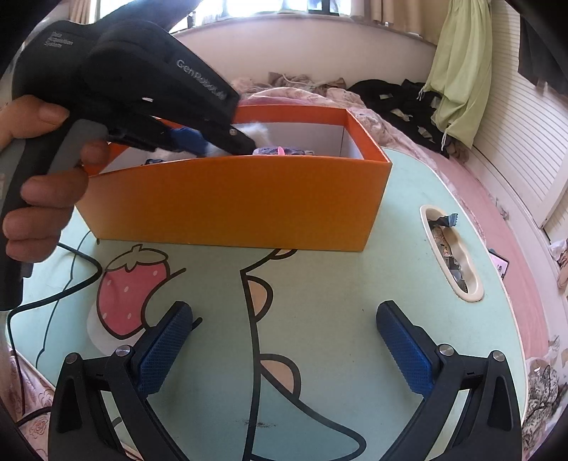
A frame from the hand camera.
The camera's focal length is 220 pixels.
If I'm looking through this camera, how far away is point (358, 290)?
Depth: 4.9 inches.
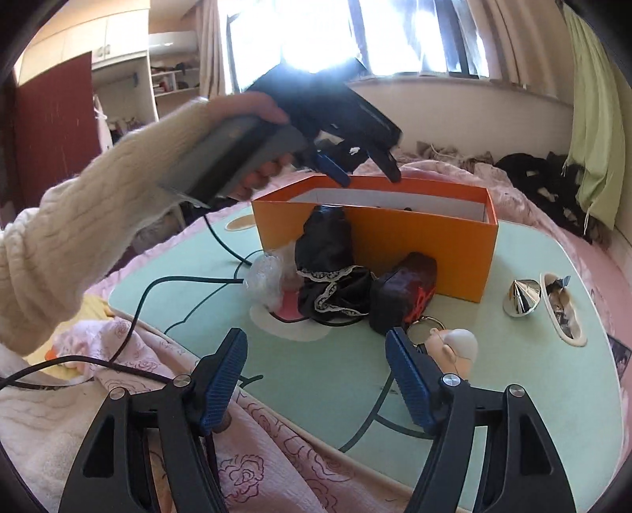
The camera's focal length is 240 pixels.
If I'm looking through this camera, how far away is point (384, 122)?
Depth: 6.4 inches.
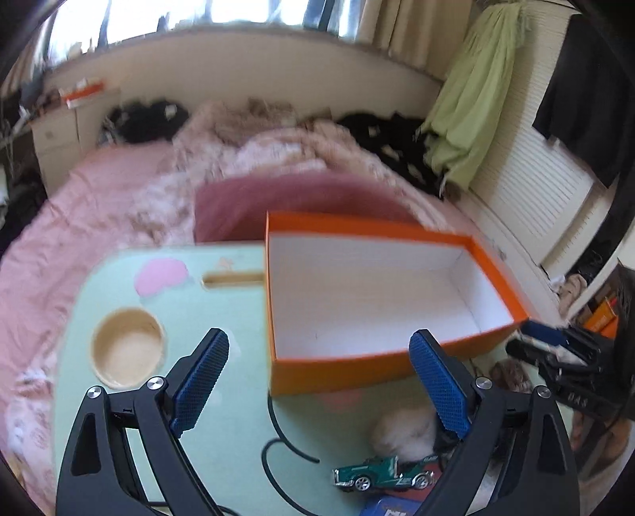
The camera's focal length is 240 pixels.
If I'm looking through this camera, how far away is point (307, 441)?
Depth: 5.2 inches.
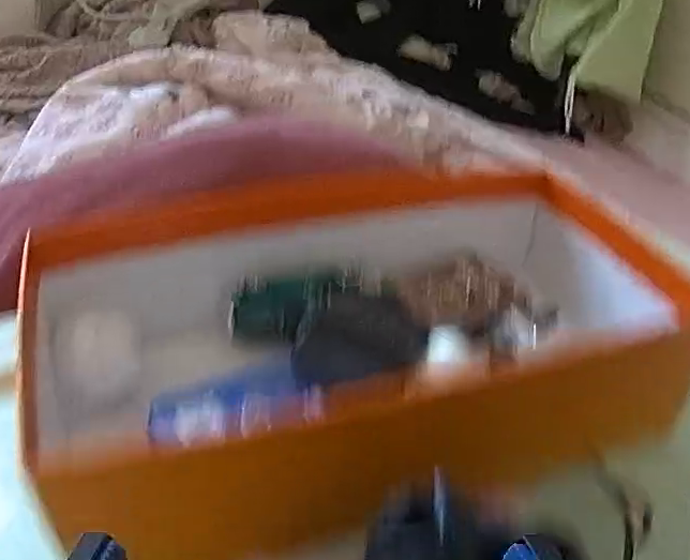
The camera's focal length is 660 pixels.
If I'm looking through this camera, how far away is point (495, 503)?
Depth: 8.3 inches.
